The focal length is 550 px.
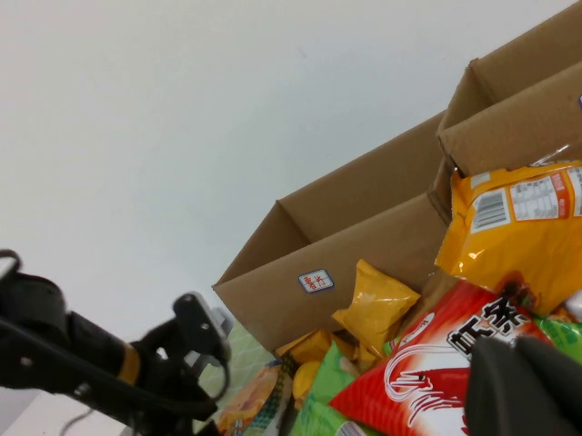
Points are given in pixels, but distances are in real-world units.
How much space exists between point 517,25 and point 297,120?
0.29m

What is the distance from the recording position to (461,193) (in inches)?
18.01

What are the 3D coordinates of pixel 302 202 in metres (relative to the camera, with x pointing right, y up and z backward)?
(0.020, 0.041, -0.803)

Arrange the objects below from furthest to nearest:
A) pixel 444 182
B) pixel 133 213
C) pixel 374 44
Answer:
pixel 133 213, pixel 374 44, pixel 444 182

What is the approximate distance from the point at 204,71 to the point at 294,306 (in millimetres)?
355

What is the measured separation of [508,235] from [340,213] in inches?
17.48

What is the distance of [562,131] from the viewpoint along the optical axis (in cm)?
44.1

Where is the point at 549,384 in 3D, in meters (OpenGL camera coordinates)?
(0.045, -0.026, -0.095)

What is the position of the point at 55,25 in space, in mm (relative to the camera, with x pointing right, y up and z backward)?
(-341, 299, -810)

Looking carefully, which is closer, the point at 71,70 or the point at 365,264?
the point at 365,264

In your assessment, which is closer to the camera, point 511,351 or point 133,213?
point 511,351

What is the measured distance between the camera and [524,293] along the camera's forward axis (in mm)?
373

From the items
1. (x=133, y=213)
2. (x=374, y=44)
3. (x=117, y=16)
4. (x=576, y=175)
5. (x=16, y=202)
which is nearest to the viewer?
(x=576, y=175)

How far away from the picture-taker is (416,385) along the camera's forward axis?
36.8 centimetres

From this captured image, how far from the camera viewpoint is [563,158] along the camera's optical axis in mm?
454

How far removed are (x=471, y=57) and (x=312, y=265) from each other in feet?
0.98

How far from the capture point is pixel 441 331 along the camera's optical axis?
386mm

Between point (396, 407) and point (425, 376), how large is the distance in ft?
0.09

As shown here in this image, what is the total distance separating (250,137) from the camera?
31.32 inches

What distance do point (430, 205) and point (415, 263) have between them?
0.07 metres

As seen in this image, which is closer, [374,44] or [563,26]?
[563,26]

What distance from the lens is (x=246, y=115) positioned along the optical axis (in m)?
0.78

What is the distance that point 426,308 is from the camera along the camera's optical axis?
490 millimetres
